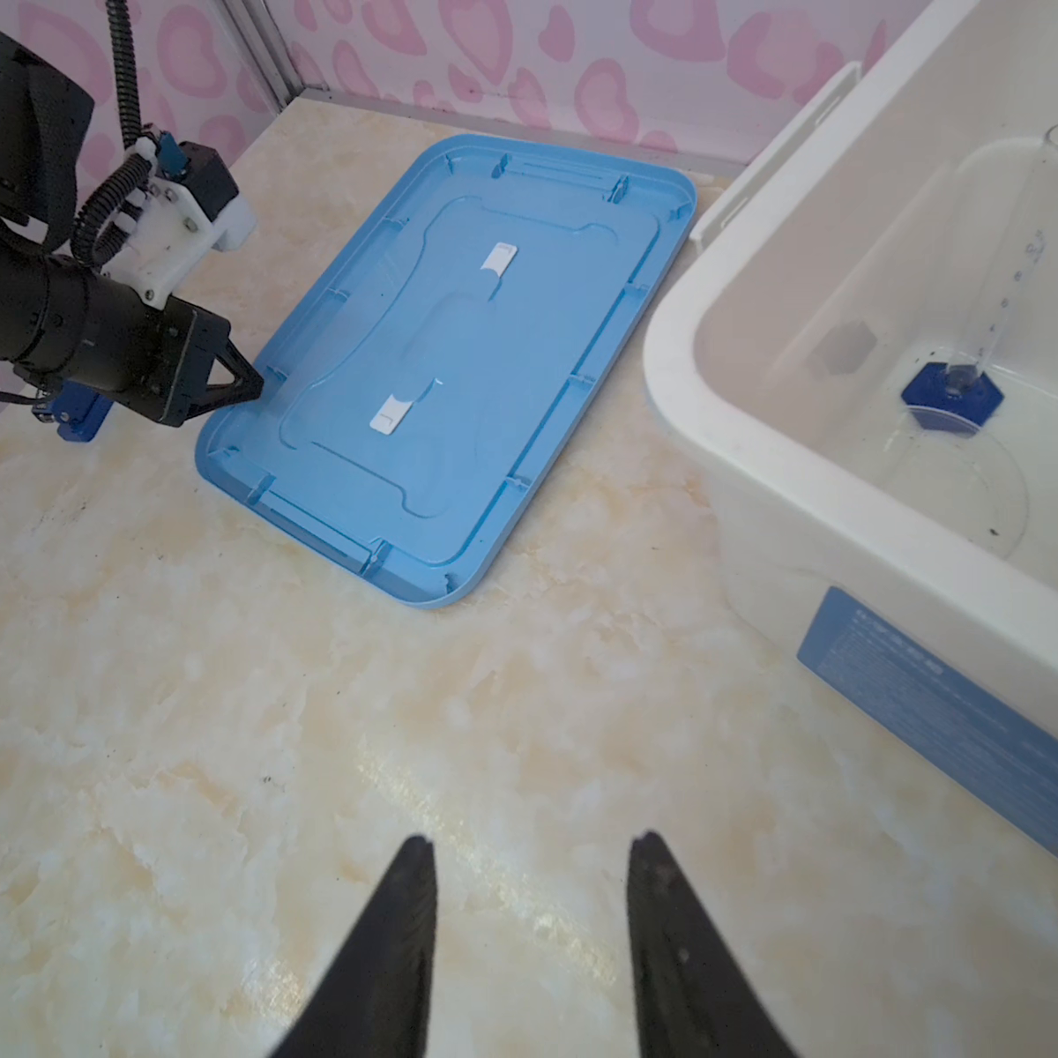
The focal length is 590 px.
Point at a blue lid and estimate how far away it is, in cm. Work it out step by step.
Location: (438, 358)
Endpoints: (314, 548), (565, 148)
Size in pixels = √((565 - 314)² + (548 - 148)²) = 472 px
Actual size ≈ 33.9 cm
Depth = focal length · actual size / size in pixels = 590 · 33.9 / 472 = 42.4 cm
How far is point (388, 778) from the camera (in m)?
0.303
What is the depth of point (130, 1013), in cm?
28.7
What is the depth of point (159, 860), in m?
0.315
